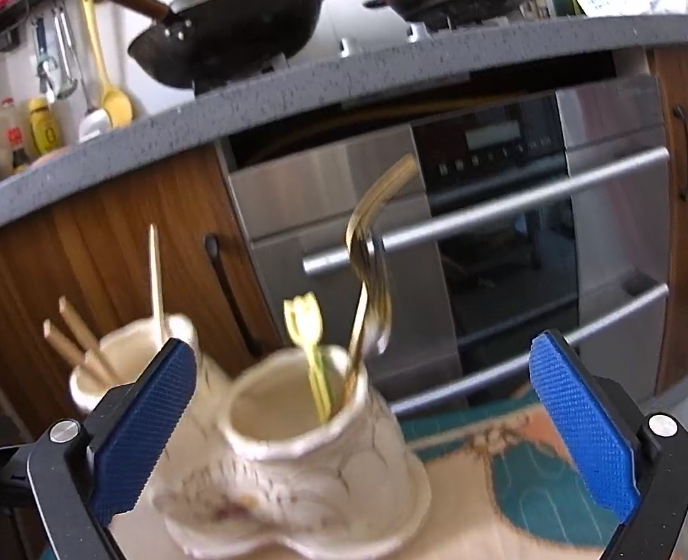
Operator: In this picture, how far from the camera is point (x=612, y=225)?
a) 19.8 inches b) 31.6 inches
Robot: a) 19.8 inches
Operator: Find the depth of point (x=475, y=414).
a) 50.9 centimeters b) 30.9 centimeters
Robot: b) 30.9 centimeters
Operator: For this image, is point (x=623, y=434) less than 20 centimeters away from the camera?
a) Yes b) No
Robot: a) Yes
